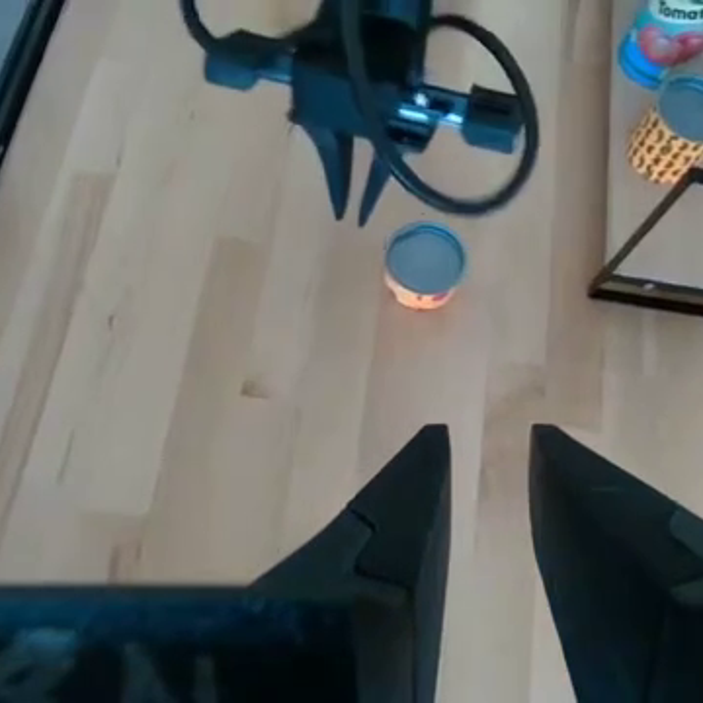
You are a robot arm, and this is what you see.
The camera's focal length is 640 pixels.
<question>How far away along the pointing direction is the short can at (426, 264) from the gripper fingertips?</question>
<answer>39.7 centimeters</answer>
